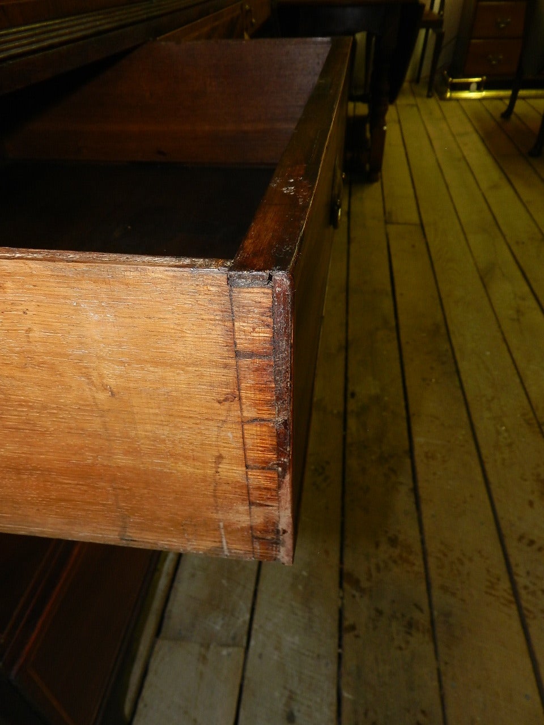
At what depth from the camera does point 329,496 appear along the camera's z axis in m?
1.11

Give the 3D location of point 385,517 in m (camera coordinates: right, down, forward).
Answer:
(0.23, 0.32, 1.06)

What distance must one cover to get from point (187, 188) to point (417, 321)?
916mm

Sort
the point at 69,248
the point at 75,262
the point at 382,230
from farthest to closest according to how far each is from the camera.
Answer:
the point at 382,230
the point at 69,248
the point at 75,262

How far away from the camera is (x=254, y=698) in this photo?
0.84m

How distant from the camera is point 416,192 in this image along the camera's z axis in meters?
2.46

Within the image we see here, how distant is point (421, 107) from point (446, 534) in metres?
3.52

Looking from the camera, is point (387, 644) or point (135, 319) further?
point (387, 644)

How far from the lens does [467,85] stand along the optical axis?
12.8 ft

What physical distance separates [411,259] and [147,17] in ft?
4.02

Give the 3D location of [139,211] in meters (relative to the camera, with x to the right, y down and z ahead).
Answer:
(-0.23, -0.26, 0.88)

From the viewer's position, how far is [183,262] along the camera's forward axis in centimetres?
31

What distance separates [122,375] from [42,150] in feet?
2.98

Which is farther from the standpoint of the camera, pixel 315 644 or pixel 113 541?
pixel 315 644

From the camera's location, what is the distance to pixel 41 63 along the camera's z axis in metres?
0.68

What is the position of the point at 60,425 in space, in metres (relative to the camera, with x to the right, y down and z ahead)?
(-0.17, 0.05, 0.41)

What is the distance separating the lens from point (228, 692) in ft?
2.79

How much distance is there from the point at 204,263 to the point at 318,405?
1.04 m

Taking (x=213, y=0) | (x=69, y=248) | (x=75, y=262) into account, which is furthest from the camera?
(x=213, y=0)

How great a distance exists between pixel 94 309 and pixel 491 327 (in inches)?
57.6

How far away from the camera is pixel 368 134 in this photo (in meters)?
3.00

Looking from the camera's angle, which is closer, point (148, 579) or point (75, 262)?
point (75, 262)

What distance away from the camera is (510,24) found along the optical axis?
140 inches
